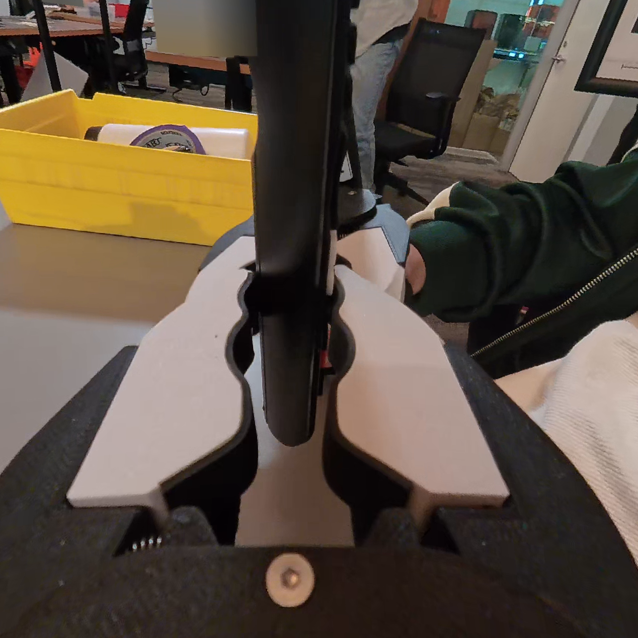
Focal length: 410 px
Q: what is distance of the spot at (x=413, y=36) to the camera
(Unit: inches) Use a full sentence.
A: From the lens, the spot at (x=413, y=36) is about 92.7 in away.
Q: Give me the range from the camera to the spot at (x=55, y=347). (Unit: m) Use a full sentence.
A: The estimated depth of the spot at (x=55, y=347) from the camera is 0.288 m.
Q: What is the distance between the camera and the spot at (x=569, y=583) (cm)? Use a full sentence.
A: In this image, the depth of the spot at (x=569, y=583) is roughly 5.6 cm.
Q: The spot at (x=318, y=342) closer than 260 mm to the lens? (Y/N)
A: Y
